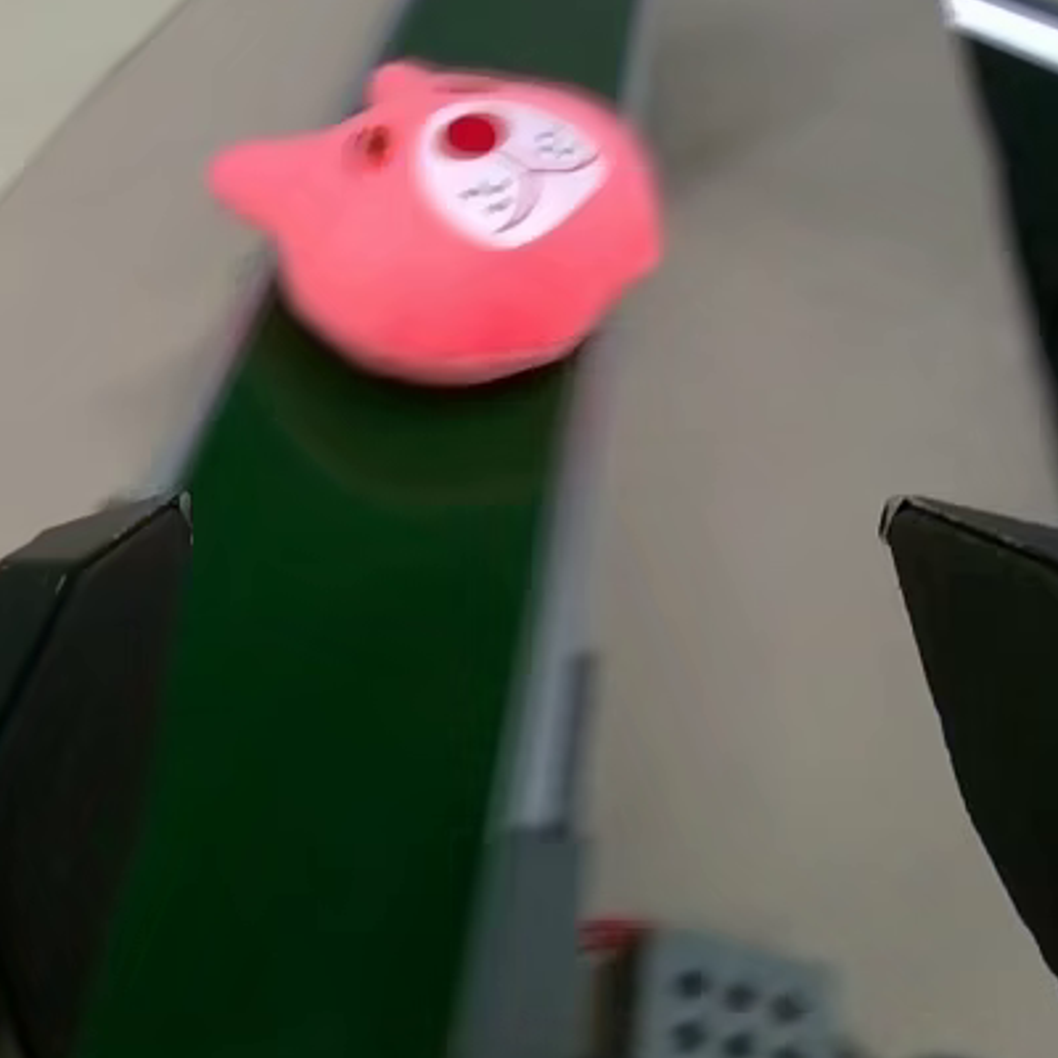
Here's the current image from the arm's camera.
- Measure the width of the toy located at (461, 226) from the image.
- Around 0.083 m
